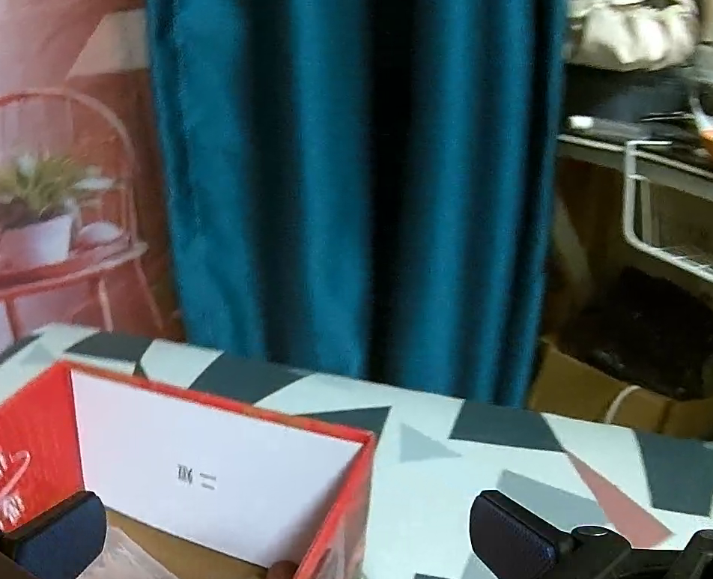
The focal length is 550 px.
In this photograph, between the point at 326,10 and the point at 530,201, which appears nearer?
the point at 326,10

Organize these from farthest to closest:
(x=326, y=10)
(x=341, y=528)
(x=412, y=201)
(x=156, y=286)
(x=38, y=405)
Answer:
(x=156, y=286) → (x=412, y=201) → (x=326, y=10) → (x=38, y=405) → (x=341, y=528)

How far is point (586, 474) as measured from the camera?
0.449m

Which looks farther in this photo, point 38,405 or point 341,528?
point 38,405

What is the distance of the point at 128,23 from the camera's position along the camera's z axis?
3.046ft

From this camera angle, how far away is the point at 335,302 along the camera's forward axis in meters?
0.568

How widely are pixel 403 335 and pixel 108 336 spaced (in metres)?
0.364

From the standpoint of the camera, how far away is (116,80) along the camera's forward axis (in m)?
0.953

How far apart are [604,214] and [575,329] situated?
25.3 cm

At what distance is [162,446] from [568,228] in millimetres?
785

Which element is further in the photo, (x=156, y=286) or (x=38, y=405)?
(x=156, y=286)

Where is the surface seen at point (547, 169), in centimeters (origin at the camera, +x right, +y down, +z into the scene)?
(22.6, -14.4, 62.8)

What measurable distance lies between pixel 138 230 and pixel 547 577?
1120 mm

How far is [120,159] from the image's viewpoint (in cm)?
100.8

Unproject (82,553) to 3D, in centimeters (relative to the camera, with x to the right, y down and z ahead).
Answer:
(-5.9, 5.6, 10.1)

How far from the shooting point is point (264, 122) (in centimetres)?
50.2

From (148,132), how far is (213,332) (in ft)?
1.935

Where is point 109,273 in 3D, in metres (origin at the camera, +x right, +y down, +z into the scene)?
(-0.493, -0.041, 1.057)

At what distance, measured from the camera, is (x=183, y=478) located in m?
0.339

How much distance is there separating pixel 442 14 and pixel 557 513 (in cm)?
43.4

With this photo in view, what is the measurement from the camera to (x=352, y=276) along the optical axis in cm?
56.1

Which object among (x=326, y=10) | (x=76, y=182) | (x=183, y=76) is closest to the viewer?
(x=326, y=10)

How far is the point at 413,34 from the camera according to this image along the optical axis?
1.633 feet
